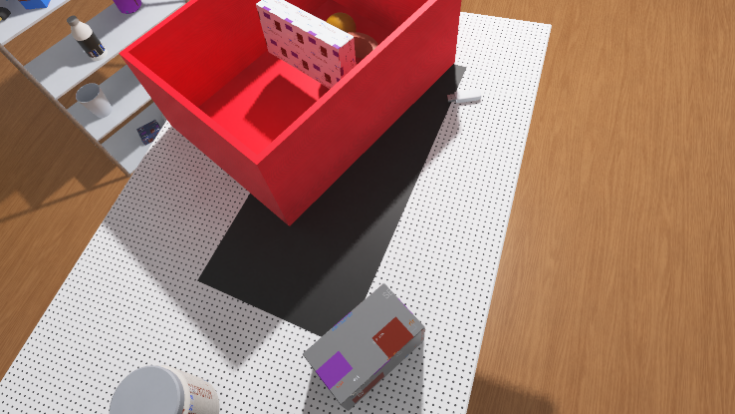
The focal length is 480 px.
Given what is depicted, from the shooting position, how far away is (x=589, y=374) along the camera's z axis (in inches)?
53.72

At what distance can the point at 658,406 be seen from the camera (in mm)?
1317

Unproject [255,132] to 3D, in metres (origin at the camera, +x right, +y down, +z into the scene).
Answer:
(-0.186, -0.124, 0.781)

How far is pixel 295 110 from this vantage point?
79.6 cm

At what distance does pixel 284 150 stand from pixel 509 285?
1.11m

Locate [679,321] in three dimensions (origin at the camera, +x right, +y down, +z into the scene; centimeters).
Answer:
(88.8, 32.4, 141.0)

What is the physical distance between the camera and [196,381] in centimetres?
55.1

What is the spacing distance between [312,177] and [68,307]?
39.6cm

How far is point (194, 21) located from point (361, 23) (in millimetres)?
307

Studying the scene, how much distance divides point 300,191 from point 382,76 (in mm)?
196

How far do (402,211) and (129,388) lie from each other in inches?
15.89

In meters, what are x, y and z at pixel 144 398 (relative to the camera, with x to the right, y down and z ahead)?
(-0.232, 0.198, 0.494)

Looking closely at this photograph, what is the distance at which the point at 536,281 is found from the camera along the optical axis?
149.4 cm

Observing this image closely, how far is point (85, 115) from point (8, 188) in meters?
0.50

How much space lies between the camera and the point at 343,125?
649 mm

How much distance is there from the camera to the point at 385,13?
0.83 meters

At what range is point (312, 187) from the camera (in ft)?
2.24

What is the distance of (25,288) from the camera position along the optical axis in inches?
63.83
